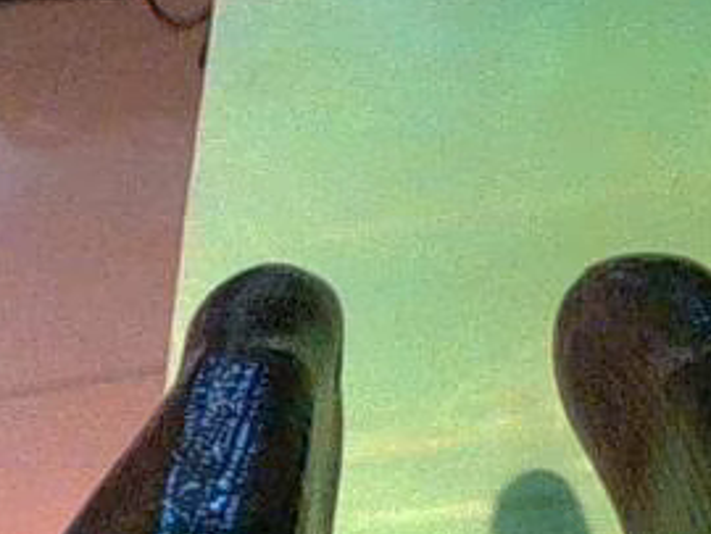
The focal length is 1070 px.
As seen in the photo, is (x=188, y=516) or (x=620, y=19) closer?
(x=188, y=516)

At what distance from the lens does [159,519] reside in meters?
0.07

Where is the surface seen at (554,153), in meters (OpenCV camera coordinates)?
(0.049, -0.028, 0.259)

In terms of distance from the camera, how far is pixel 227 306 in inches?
3.62

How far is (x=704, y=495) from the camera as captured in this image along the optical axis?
7.0cm

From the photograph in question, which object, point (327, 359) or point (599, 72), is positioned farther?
point (599, 72)

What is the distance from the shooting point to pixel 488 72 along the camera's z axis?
0.936 ft

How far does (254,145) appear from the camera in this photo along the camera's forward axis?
288 millimetres

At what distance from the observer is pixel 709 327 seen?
82mm

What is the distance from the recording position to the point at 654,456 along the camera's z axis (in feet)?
0.26

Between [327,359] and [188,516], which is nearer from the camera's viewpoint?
[188,516]

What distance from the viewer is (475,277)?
24.0 centimetres

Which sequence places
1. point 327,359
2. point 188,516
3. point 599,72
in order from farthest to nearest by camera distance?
point 599,72 > point 327,359 > point 188,516

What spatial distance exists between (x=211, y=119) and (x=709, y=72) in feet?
0.44

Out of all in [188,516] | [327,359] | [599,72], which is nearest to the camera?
[188,516]

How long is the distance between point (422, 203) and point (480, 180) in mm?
15

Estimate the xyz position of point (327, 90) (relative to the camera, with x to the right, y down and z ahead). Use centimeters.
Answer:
(-0.7, -4.9, 29.6)

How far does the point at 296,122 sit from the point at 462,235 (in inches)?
2.62

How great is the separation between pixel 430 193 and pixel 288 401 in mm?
189

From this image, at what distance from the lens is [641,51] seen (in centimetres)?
27.6

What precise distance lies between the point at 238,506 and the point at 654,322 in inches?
1.53

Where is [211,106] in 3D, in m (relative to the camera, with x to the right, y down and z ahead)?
(-0.040, -0.045, 0.303)

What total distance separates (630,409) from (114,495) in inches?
1.62
